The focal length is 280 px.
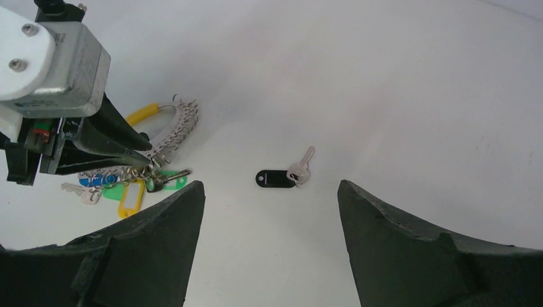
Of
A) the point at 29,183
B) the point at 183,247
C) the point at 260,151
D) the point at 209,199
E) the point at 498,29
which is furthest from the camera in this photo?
the point at 498,29

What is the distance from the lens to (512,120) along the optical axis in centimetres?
35.2

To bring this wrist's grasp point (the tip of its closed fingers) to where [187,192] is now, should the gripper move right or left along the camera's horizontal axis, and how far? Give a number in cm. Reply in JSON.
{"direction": "left", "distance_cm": 3.6}

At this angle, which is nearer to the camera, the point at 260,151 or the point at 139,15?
the point at 260,151

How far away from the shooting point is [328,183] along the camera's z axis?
0.320 meters

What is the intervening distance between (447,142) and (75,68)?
14.84 inches

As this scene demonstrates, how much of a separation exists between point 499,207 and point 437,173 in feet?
0.236

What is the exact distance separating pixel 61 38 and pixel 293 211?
24.5 centimetres

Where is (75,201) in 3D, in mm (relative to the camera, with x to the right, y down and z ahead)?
(-231, 55, 317)

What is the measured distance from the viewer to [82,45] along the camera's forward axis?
5.50 inches

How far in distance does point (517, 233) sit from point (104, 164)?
0.425m

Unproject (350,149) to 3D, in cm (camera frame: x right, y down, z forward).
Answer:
(9.4, -0.5, 33.9)

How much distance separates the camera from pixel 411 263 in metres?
0.071

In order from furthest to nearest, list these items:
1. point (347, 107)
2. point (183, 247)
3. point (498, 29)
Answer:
point (498, 29) > point (347, 107) > point (183, 247)

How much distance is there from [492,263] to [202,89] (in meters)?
0.382

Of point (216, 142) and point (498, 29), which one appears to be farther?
point (498, 29)

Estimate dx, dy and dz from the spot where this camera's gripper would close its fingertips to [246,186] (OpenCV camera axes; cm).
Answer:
(-3.0, 2.1, 17.1)

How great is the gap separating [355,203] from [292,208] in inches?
7.63

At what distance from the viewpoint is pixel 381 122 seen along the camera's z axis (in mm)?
355

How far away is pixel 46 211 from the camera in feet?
1.023

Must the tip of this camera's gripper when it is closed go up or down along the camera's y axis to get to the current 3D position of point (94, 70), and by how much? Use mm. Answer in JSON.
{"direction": "up", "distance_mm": 64}

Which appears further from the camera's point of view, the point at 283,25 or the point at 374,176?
the point at 283,25

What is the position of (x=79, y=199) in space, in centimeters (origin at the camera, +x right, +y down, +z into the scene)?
(-22.7, 5.4, 31.7)

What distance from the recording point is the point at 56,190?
1.057 feet

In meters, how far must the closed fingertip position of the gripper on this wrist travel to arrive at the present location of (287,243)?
0.162

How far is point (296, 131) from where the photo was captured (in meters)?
0.352

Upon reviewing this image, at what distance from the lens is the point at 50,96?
140 millimetres
